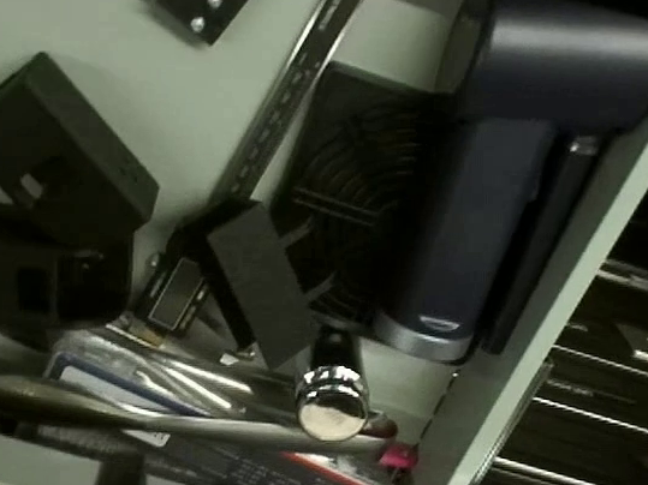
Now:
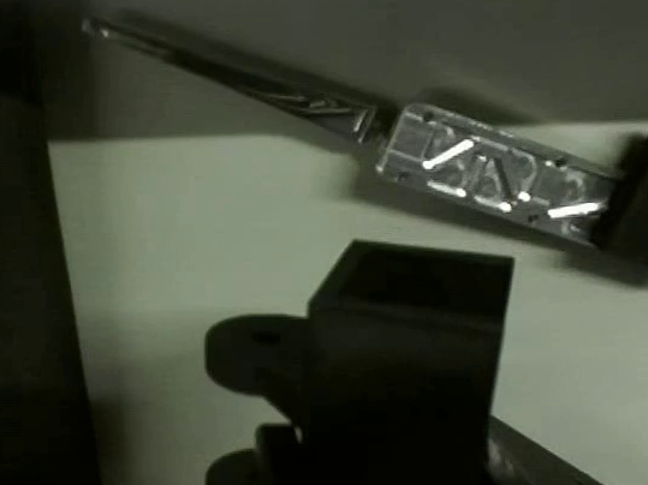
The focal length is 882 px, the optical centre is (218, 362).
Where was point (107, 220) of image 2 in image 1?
out of view
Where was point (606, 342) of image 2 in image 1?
[165, 76]
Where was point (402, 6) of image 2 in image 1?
out of view
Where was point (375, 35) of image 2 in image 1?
out of view
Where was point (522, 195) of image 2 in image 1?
out of view
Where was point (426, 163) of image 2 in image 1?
out of view
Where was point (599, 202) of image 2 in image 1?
out of view
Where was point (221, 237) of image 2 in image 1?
out of view
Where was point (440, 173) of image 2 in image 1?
out of view
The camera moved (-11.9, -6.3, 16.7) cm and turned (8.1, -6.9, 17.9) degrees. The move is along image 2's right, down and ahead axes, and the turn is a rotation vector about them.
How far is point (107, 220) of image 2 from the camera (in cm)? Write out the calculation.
Same point in image 1: out of view, so can't triangulate
Estimated depth ~ 24.0 cm
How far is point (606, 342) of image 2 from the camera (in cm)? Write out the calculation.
Same point in image 1: (165, 76)
Lens distortion: small
Corrected for the turn = (165, 76) rotated by (-8.1, 6.9, -17.9) degrees = (207, 220)
Shift in x = 207 - 606 = -399 px
Pixels from centre = 207 - 218 = -11 px
Depth = (focal length * move right - pixels from centre * move ahead) / shift = (882 * (-11.9) - (-11) * 16.7) / (-399) = (-10495.8 - (-183.7)) / (-399) = -10312.1 / (-399) = 25.8 cm
